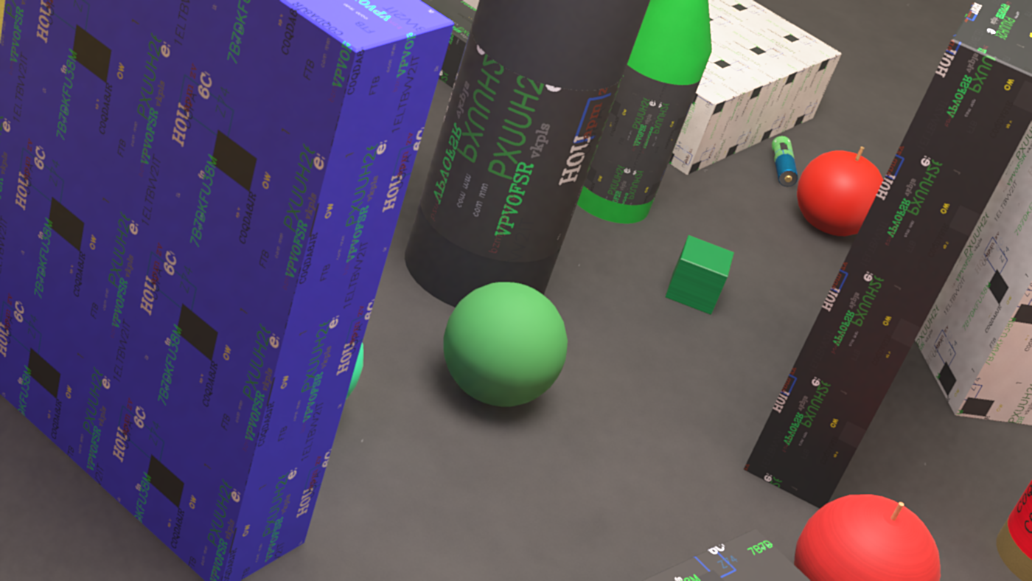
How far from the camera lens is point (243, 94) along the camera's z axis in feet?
2.012

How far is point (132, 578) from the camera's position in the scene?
28.29 inches

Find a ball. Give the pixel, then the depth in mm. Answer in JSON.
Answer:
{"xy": [505, 344], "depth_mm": 844}

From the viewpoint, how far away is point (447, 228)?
3.045 feet

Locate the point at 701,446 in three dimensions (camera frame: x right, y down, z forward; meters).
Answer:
(0.103, 0.087, 0.909)

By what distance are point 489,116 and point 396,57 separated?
0.959 ft

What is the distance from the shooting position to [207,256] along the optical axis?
65.6 centimetres

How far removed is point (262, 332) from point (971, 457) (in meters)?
0.501

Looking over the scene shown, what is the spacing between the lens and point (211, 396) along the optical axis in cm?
68.3

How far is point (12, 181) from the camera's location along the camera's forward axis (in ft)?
2.379

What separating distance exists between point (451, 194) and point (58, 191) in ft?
0.877

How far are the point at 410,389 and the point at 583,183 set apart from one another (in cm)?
15.9

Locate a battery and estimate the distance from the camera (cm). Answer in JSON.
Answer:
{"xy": [784, 161], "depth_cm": 118.6}

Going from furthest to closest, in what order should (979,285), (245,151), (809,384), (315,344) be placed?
(979,285)
(809,384)
(315,344)
(245,151)

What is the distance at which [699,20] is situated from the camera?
3.302 ft

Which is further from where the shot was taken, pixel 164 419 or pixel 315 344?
pixel 164 419

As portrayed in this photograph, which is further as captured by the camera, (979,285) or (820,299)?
(820,299)

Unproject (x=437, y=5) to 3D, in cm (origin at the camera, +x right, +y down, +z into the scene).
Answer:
(-5.6, -20.5, 117.4)

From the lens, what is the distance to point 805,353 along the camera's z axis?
0.854 meters
